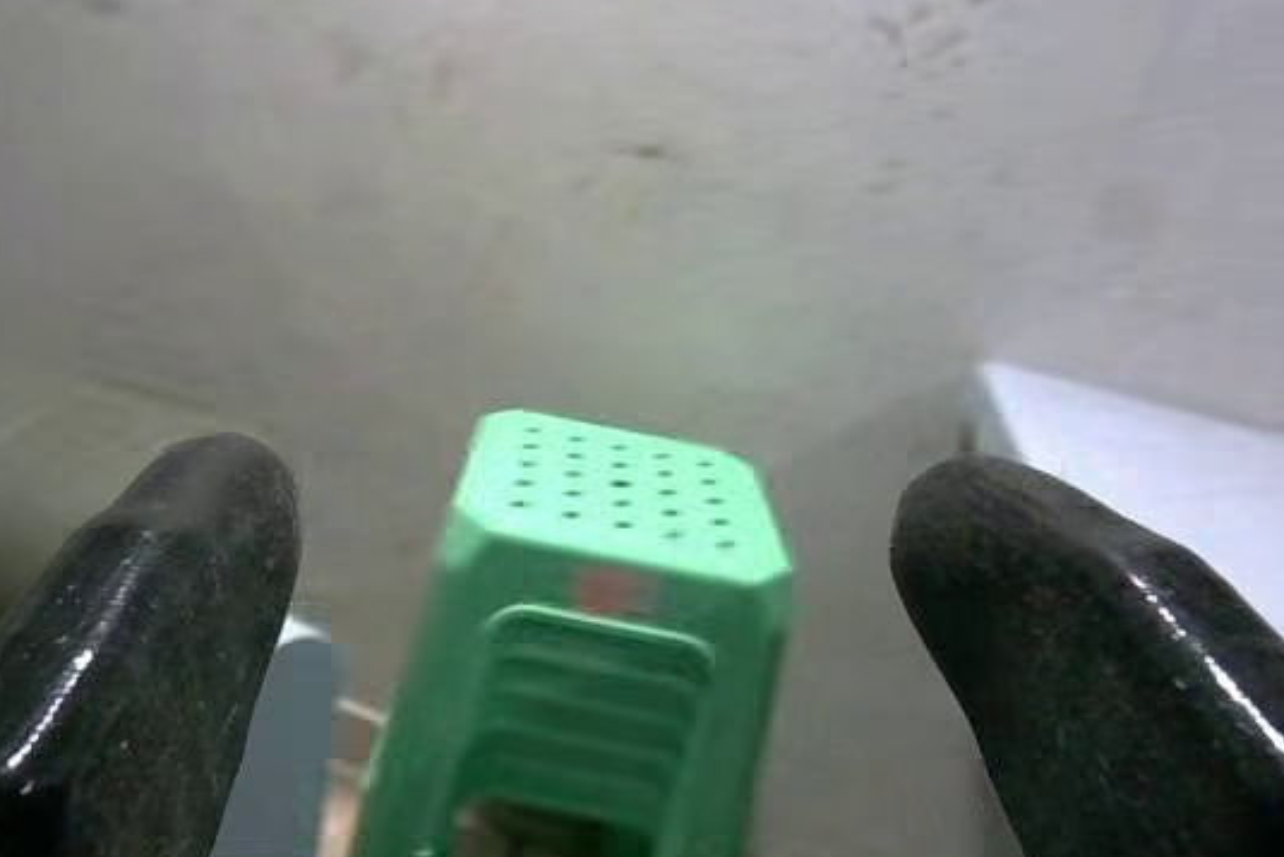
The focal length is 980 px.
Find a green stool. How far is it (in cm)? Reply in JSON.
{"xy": [562, 766], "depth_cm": 79.2}
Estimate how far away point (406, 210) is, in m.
1.005
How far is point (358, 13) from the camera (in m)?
0.964
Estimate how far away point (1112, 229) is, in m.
0.848
